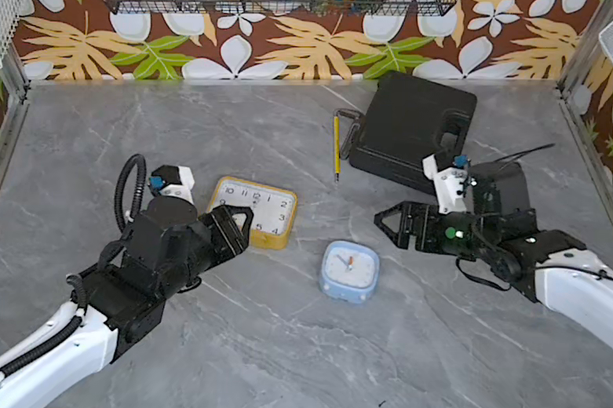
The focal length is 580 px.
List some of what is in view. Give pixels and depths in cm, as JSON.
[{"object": "yellow pencil", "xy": [337, 128], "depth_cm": 115.0}]
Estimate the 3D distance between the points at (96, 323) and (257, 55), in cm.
76.6
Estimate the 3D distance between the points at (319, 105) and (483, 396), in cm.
60.7
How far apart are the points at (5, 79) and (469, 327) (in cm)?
102.0
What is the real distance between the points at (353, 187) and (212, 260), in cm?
41.8
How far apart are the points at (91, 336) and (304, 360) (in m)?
0.419
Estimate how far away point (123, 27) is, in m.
1.161
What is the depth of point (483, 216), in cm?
69.9
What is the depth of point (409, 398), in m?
0.839
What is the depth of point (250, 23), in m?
1.150
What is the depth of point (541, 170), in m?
1.089
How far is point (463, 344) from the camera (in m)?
0.885
